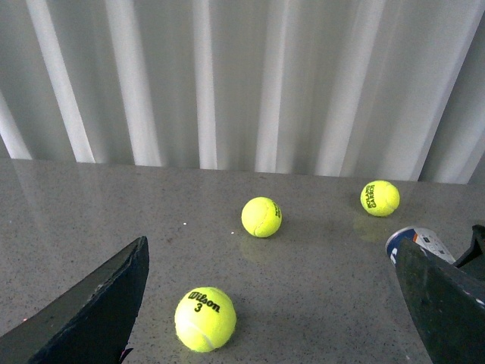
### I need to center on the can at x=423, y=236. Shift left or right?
Right.

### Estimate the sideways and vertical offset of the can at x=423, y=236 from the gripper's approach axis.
Right: 230 mm, down: 186 mm.

